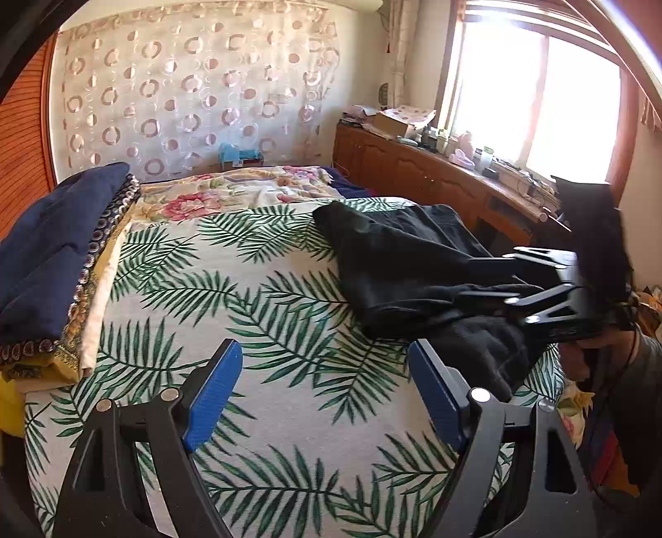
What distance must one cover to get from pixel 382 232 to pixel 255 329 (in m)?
0.183

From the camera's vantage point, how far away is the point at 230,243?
0.992 ft

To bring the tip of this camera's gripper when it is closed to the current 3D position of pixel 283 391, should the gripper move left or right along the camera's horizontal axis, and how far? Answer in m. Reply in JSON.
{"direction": "left", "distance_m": 0.030}

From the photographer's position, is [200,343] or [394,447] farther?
[200,343]

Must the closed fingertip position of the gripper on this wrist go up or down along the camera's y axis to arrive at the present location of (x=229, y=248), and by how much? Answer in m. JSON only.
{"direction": "up", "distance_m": 0.073}

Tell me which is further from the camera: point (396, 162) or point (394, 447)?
point (396, 162)

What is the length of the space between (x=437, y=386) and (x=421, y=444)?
0.112 meters

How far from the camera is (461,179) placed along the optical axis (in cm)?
117.6

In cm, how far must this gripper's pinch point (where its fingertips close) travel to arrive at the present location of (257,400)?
7.6

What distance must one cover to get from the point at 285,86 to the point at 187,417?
208.9cm

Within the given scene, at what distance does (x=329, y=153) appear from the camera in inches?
80.71

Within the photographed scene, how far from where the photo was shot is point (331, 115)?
1.830 metres

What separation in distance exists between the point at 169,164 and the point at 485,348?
2.036 meters

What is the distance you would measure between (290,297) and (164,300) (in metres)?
0.128

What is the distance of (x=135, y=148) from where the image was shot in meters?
1.267

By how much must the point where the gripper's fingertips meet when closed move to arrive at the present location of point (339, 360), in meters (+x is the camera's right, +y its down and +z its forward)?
(0.011, 0.031, 0.068)

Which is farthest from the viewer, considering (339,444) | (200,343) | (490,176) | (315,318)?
(490,176)

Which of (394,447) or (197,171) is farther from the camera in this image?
(197,171)

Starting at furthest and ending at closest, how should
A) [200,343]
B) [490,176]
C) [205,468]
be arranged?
[490,176] → [200,343] → [205,468]

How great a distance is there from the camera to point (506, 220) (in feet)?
3.316

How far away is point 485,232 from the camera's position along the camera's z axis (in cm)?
121.3

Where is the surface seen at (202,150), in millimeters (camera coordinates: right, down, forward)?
(-905, -946, 1561)

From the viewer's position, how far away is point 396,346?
21.8 centimetres

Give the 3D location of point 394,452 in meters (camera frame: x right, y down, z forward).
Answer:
(0.048, 0.120, 0.144)

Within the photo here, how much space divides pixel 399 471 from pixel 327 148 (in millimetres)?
2262

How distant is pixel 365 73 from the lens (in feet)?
5.508

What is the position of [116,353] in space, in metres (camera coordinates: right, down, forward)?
(-0.179, 0.064, 0.158)
